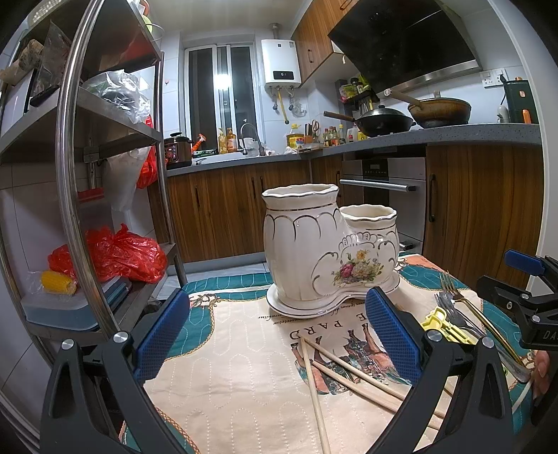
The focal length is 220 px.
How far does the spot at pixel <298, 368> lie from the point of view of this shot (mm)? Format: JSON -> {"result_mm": 176}
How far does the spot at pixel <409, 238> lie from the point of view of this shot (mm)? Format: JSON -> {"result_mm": 705}
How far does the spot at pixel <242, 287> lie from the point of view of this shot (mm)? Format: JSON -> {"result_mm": 319}
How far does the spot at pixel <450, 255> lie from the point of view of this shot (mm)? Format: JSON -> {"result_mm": 511}
